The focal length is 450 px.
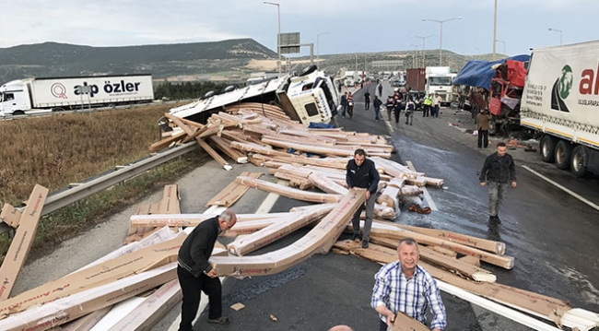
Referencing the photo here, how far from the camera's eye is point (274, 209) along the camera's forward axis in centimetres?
958

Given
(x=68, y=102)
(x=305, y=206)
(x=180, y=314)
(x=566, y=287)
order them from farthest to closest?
(x=68, y=102) → (x=305, y=206) → (x=566, y=287) → (x=180, y=314)

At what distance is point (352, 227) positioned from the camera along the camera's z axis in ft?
26.5

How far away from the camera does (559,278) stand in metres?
7.03

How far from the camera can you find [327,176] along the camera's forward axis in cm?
1174

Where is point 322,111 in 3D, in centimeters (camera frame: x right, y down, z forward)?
(114, -264, 2175)

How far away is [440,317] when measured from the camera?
3.79 m

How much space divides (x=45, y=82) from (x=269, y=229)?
1839 inches

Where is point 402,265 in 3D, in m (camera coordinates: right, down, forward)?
(0.88, 0.85, 3.83)

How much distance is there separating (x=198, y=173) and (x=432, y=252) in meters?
7.81

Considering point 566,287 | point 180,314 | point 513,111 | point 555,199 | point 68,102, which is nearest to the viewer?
point 180,314

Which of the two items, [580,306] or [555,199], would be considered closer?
[580,306]

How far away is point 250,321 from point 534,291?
415cm

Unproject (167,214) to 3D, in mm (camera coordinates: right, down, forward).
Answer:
(-2498, 923, 8461)

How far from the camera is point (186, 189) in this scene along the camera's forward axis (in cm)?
1113

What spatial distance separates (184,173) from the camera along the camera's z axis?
12961mm

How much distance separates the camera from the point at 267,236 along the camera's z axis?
7363 millimetres

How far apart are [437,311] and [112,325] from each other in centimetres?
338

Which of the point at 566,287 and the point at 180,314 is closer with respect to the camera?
the point at 180,314

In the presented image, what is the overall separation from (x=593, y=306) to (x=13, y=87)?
1963 inches

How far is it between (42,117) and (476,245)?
1355 inches

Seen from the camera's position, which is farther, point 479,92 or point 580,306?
point 479,92

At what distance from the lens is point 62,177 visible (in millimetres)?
14750
